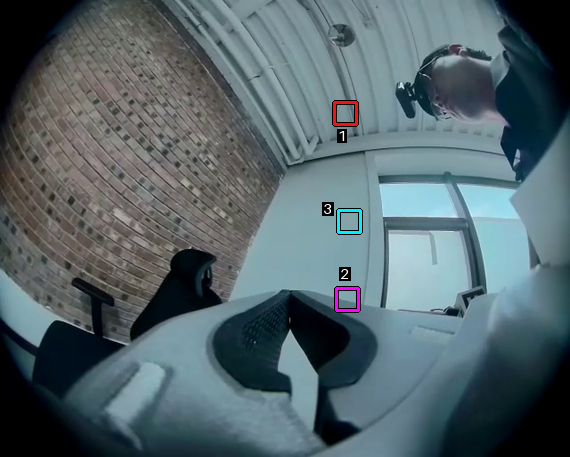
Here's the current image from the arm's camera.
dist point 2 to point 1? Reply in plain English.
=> Measured in 3D, the distance from point 2 to point 1 is 174.3 cm.
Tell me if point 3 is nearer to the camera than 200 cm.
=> Yes.
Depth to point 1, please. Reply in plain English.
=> From the lens, point 1 is about 115.2 cm away.
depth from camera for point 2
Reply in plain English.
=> The depth at point 2 is 68.1 cm.
